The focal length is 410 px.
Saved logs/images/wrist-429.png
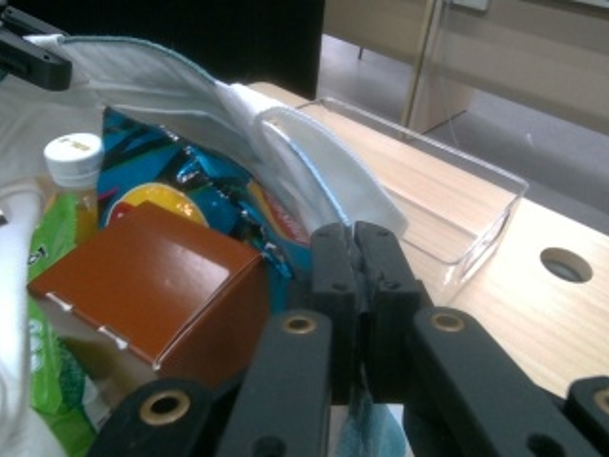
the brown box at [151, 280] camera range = 13.6 cm
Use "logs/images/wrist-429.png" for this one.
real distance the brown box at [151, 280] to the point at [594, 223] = 176.5 cm
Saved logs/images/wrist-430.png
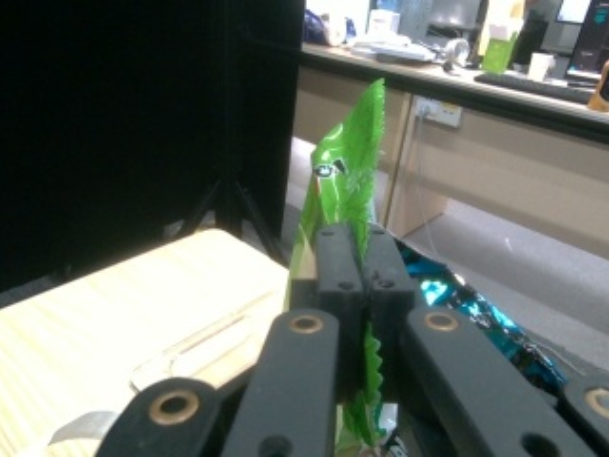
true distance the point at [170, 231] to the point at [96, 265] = 27.7 cm
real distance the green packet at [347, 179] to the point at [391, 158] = 154.1 cm
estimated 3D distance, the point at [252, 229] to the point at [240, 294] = 116.4 cm
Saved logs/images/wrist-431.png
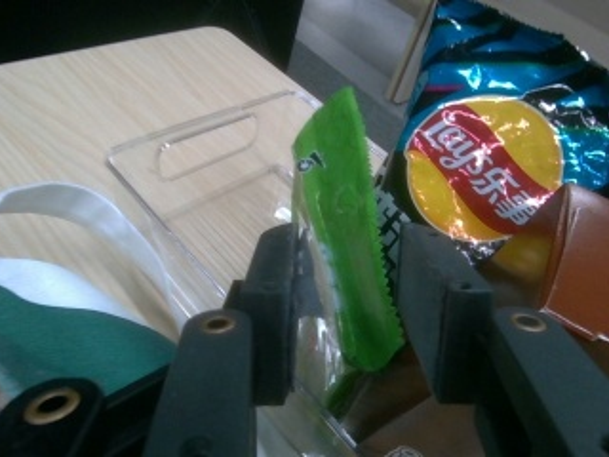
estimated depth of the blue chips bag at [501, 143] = 15.5 cm
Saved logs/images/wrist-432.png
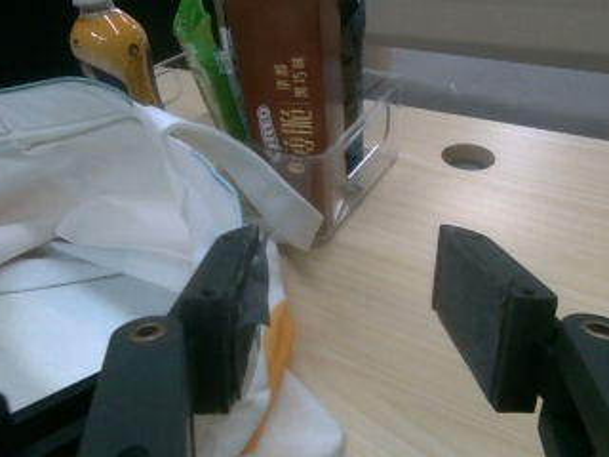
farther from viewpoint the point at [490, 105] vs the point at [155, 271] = the point at [490, 105]
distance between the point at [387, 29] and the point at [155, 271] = 151.9 cm
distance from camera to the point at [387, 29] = 153.6 cm
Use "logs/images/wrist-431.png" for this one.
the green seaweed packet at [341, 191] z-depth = 13.8 cm
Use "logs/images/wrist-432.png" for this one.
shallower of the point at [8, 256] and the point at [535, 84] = the point at [8, 256]
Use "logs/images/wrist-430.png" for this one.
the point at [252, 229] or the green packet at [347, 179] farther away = the point at [252, 229]
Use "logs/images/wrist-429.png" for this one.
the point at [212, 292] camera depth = 13.2 cm
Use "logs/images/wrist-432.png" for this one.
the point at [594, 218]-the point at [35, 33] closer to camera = the point at [594, 218]
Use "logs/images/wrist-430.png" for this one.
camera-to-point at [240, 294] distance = 49.1 cm
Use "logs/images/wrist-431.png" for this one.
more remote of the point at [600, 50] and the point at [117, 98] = the point at [600, 50]
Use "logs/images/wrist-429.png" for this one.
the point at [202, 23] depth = 137.3 cm
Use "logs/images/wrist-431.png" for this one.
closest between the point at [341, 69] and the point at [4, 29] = the point at [4, 29]
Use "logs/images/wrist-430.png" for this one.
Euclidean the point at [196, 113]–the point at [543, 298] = 145.9 cm
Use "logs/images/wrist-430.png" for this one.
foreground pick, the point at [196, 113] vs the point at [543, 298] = the point at [196, 113]
